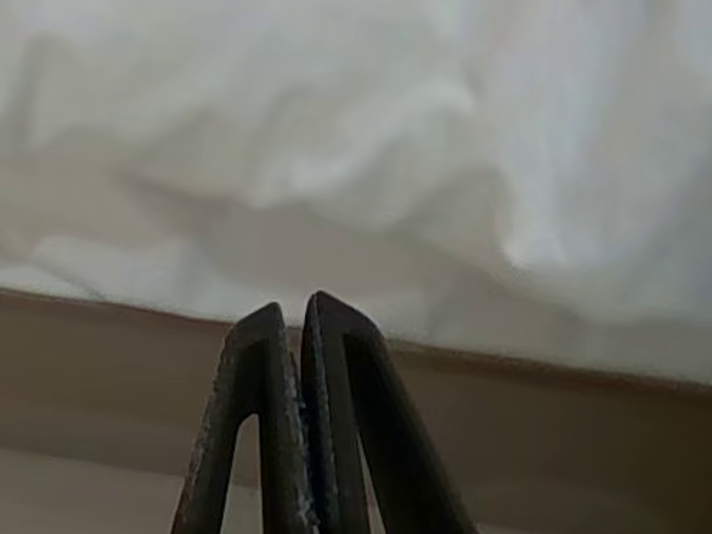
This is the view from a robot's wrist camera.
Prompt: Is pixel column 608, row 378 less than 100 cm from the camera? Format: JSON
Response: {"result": true}

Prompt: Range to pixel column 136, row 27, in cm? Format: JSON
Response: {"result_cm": 39.5}

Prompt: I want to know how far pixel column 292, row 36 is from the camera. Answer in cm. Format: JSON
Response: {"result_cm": 40.2}

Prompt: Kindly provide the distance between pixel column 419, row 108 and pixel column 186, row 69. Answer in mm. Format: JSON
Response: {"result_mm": 100}

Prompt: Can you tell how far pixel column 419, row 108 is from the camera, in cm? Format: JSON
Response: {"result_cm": 41.6}

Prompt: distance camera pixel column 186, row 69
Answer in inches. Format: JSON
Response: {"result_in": 15.9}

